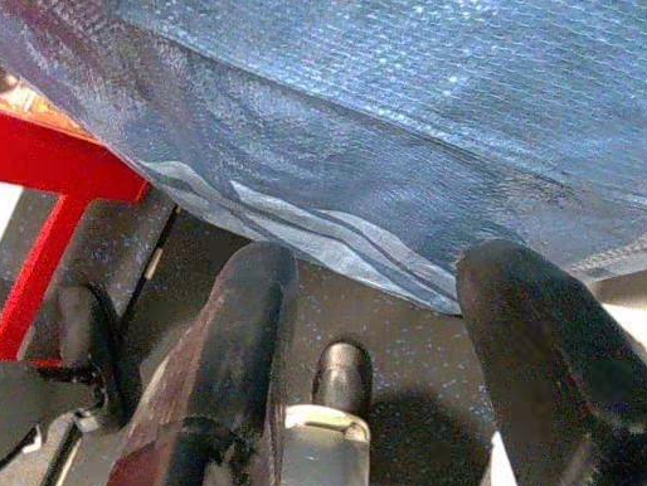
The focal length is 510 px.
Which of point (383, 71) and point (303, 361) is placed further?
point (303, 361)

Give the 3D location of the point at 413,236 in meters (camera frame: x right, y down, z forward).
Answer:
(0.043, -0.004, 0.249)

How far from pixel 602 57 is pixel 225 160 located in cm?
17.7

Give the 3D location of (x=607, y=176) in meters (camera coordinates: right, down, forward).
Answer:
(0.082, -0.019, 0.148)

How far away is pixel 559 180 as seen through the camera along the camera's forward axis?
0.16 meters

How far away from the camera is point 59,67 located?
10.40 inches

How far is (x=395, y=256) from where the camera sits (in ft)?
0.99

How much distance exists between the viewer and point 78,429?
69.6 cm

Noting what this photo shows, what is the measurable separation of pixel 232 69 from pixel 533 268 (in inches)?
4.81

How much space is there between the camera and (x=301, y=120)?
7.09 inches

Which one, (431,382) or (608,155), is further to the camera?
(431,382)

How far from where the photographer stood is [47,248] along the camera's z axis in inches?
21.97

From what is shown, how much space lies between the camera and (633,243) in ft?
0.61

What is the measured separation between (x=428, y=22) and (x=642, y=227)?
0.353 ft

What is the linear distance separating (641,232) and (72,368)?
617 millimetres

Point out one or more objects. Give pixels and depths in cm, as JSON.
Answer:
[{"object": "dark floor", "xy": [194, 256], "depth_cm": 66.6}]

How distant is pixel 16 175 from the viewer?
0.46 meters

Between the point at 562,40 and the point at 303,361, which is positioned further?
the point at 303,361
